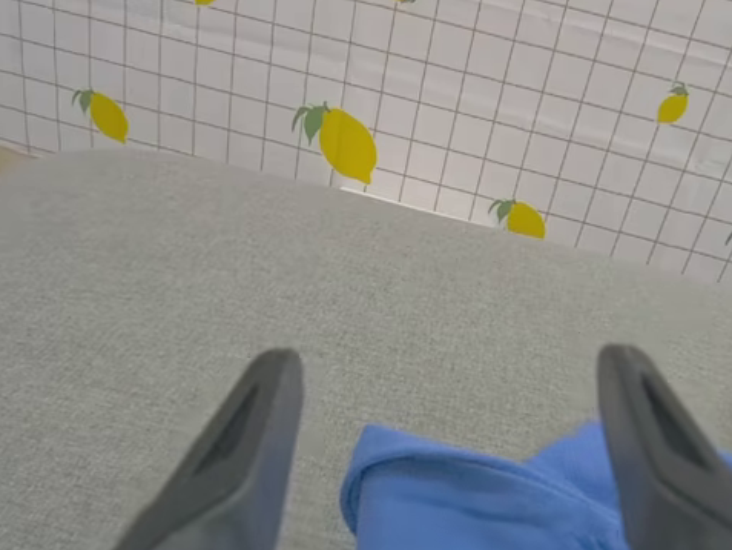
1. How far does the camera sit from the spot at pixel x=160, y=48? Measure in m. A rough figure will do. Digits only.
0.99
2. How far off is the spot at pixel x=467, y=79 from whoever took this picture? Measure in m. A rough figure will do. Digits only.
0.92
3. What distance separates the spot at pixel x=692, y=80 from the camera? Measure in m. A rough figure will do. Digits only.
0.86
4. Give the 3D distance separating the spot at pixel x=3, y=292 and the spot at pixel x=525, y=103. Measure in m. A rough figure will do. Digits only.
0.71
